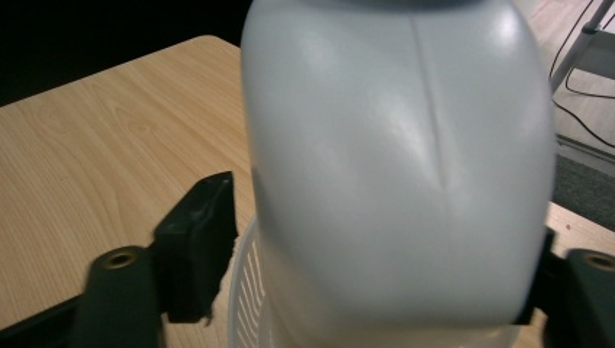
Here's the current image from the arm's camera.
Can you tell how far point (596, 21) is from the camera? roughly 1.066 m
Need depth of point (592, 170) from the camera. roughly 1.128 m
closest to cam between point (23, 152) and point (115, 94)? point (23, 152)
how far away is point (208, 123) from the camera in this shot roughly 0.361 m
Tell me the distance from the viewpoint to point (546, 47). roughly 1.778 m
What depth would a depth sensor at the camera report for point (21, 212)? roughly 0.275 m
